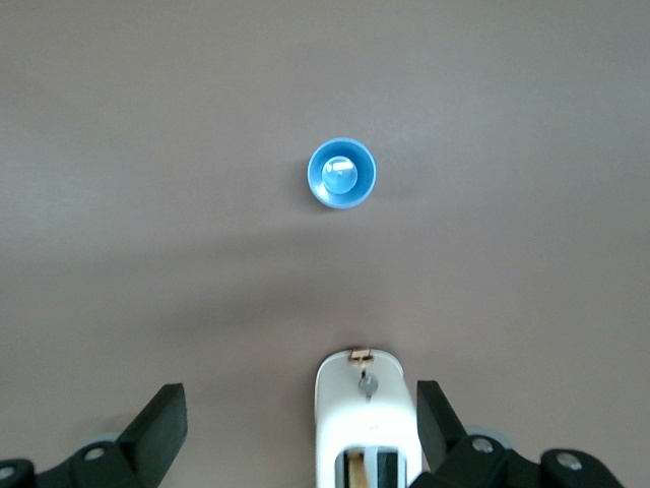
**Say the depth of the surface at 123,282. Reply in plain English.**
It's roughly 23.9 in from the lens.

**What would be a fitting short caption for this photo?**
Blue cup on a plain grey surface

**Work out how far the surface at 16,377 is from the camera's viewpoint. Reply in plain English.**
Looks like 25.1 in.

**If I'm looking through this camera, how far away is the surface at 176,126? Reply in plain English.**
Approximately 22.2 in.

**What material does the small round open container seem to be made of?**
It seems to be made of shiny plastic.

**What's the range from the camera to the spot at 366,427? Reply in plain English.**
Roughly 17.9 in from the viewpoint.

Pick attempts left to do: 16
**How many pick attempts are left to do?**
There are 16 pick attempts left to do.

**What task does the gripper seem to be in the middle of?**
Reaching toward tabletop objects

